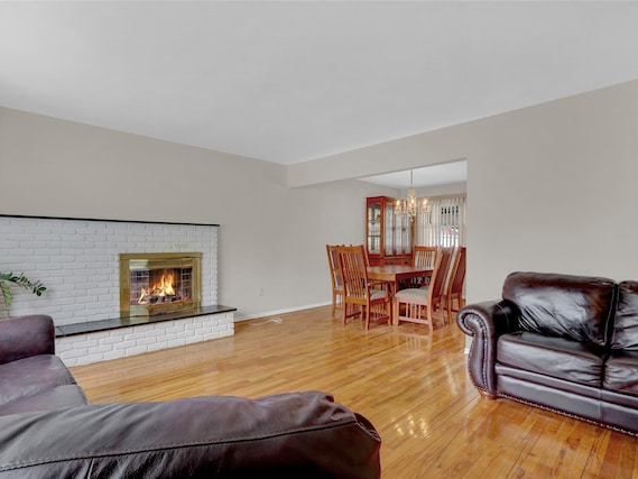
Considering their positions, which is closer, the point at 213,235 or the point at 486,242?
the point at 486,242

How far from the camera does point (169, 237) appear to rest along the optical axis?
4.10 m

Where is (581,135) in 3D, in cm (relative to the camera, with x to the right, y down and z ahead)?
(214, -85, 295)

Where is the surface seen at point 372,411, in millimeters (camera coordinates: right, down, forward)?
(349, 1127, 2318)

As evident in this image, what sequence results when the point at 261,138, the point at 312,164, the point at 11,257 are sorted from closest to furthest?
the point at 11,257 < the point at 261,138 < the point at 312,164

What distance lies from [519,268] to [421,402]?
5.30 feet

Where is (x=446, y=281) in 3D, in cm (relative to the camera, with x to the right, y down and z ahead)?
(173, 56, 483)

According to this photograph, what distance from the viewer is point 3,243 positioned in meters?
3.05

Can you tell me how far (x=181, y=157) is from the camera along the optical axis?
4240 millimetres

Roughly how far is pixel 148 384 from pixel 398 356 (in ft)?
7.27

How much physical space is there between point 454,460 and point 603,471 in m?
0.68

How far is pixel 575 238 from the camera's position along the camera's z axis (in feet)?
9.75

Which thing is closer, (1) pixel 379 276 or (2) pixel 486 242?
(2) pixel 486 242

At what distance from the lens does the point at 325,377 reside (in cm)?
287

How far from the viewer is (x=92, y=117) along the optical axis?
3327 mm

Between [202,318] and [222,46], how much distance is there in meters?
2.82

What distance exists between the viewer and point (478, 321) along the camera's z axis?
2569 mm

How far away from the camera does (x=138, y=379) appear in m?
2.80

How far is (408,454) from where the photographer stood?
6.07 feet

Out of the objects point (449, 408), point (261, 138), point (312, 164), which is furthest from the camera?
point (312, 164)

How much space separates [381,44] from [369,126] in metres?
1.47

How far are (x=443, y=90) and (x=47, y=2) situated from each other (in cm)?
260

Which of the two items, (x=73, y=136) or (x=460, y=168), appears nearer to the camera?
(x=73, y=136)
